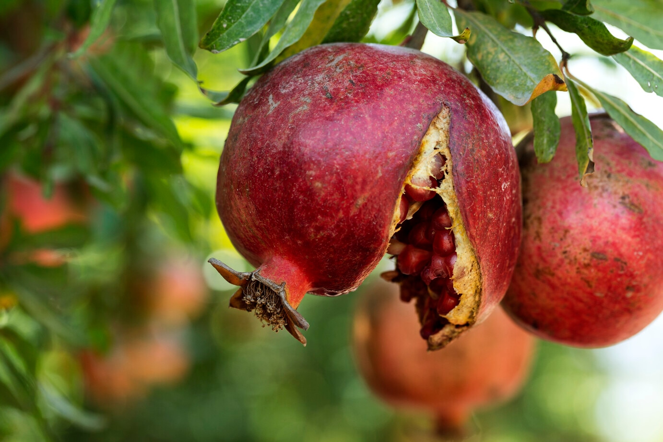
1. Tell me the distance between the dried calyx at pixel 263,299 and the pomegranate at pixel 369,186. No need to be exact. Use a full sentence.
The Euclidean distance from the dried calyx at pixel 263,299 to the pomegranate at pixel 369,186 measures 5 cm.
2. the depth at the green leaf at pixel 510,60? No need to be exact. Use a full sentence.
From the lens, the green leaf at pixel 510,60 is about 32 cm away.
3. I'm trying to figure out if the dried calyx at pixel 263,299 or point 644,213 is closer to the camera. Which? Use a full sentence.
Between the dried calyx at pixel 263,299 and point 644,213, the one closer to the camera is the dried calyx at pixel 263,299.
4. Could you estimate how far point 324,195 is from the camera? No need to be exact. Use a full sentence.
Point 324,195 lies at roughly 29 cm from the camera.
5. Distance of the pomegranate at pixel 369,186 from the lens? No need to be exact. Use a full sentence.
The depth of the pomegranate at pixel 369,186 is 29 cm.
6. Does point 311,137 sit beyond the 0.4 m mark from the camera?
Nope.
